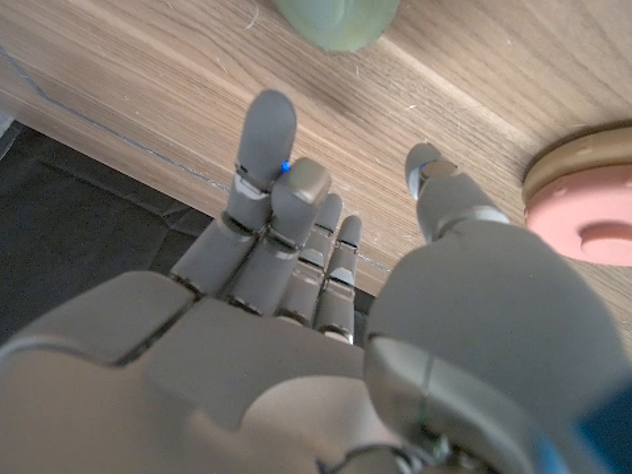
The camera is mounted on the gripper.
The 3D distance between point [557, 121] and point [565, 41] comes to 4.4 cm.
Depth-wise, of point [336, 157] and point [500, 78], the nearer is point [500, 78].
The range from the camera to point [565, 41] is 12.8 cm.
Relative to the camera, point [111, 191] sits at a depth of 66.6 cm.
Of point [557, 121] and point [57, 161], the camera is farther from point [57, 161].
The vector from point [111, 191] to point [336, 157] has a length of 62.0 cm.
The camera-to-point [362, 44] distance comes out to 14.7 cm.
